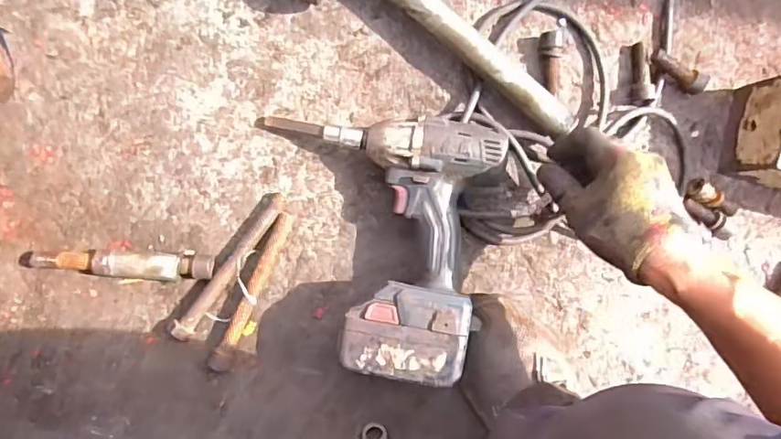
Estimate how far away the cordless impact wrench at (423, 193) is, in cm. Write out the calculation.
Edge pixels: (423, 116), (423, 385)
Actual size across the view ≈ 25.8 cm
Size in pixels = 385 - 116 = 269 px
Focal length ≈ 520 px
Distance = focal length * actual size / size in pixels = 520 * 25.8 / 269 = 49.9 cm
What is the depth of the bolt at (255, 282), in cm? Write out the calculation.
Edge pixels: (291, 215), (214, 371)
Actual size across the view ≈ 17.4 cm
Size in pixels = sqrt((291 - 214)^2 + (371 - 215)^2) = 174 px
Distance = focal length * actual size / size in pixels = 520 * 17.4 / 174 = 52.0 cm
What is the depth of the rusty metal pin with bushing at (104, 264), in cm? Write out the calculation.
Edge pixels: (19, 261), (214, 268)
Actual size across the view ≈ 18.8 cm
Size in pixels = sqrt((214 - 19)^2 + (268 - 261)^2) = 195 px
Distance = focal length * actual size / size in pixels = 520 * 18.8 / 195 = 50.1 cm
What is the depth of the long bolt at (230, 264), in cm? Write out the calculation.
Edge pixels: (282, 195), (174, 338)
Actual size across the view ≈ 17.8 cm
Size in pixels = sqrt((282 - 174)^2 + (338 - 195)^2) = 179 px
Distance = focal length * actual size / size in pixels = 520 * 17.8 / 179 = 51.7 cm
